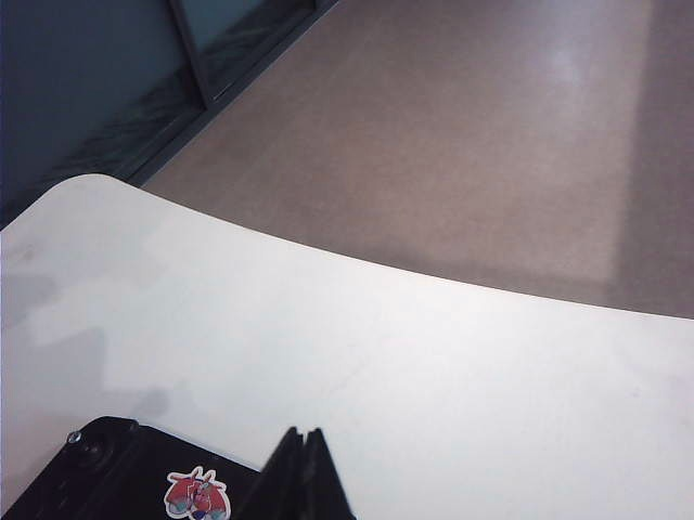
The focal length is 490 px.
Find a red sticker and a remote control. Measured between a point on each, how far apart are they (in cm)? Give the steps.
Red sticker: pixel (197, 494), depth: about 31.8 cm
Remote control: pixel (119, 476), depth: about 32.4 cm
Difference across the image: about 5.4 cm
Depth difference = 32.4 - 31.8 = 0.6 cm
Distance = sqrt(difference across the image^2 + depth difference^2) = sqrt(5.4^2 + 0.6^2) = 5.4 cm
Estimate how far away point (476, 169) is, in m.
1.680
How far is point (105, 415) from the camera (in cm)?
38.7
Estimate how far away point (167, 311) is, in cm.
45.0
